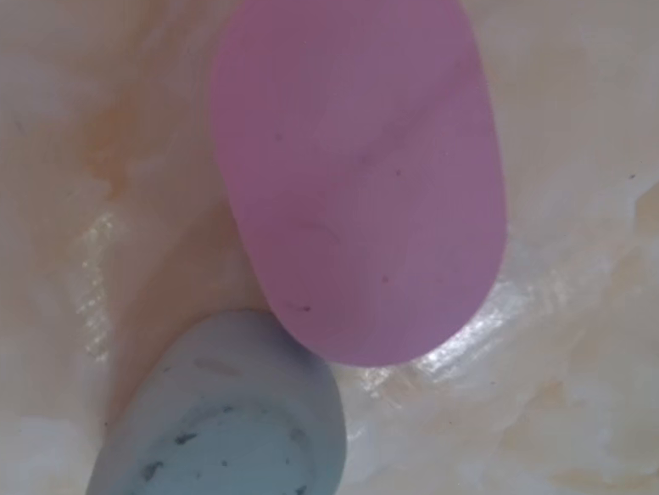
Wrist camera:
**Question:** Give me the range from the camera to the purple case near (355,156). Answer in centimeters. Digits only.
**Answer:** 8.8

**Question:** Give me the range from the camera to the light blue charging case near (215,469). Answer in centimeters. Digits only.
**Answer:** 9.1

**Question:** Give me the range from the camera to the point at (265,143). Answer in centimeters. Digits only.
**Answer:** 8.6

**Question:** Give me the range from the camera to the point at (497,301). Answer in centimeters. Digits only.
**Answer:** 12.6

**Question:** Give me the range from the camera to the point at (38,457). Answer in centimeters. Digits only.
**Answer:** 11.5

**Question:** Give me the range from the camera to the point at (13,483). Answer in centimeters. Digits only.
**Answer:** 11.5

